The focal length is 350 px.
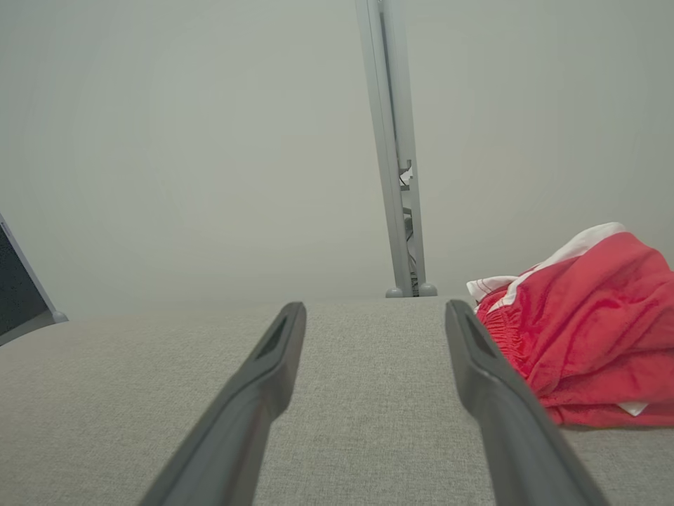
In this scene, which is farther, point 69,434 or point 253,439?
point 69,434

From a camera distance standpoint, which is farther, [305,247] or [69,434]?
[305,247]

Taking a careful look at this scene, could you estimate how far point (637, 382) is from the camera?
7.71 inches

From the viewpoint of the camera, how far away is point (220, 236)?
80.2 centimetres

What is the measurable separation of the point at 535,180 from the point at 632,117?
0.576 ft

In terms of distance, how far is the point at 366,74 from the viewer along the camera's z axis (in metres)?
0.63

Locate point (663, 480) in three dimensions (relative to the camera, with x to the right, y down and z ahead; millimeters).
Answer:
(187, 130, 165)

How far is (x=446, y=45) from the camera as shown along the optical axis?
585 millimetres

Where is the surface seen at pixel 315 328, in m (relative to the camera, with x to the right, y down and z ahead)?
(-0.025, 0.089, 0.406)

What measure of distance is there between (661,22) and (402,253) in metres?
0.56

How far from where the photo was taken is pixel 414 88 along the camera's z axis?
620 mm

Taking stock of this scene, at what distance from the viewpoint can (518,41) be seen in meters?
0.55

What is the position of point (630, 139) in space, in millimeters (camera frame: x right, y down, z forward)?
(497, -195, 546)

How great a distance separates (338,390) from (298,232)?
0.50 metres

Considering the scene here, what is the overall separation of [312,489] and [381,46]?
2.145ft

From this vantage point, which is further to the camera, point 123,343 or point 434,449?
point 123,343

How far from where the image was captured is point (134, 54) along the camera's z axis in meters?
0.69

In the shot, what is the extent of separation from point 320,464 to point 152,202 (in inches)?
29.30

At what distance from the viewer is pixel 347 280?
76.4 cm

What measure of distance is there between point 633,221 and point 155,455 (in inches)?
30.84

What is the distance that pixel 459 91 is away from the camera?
60.1cm

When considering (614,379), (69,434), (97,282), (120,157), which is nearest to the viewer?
(614,379)

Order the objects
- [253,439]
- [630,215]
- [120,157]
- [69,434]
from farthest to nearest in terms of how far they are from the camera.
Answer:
[120,157], [630,215], [69,434], [253,439]
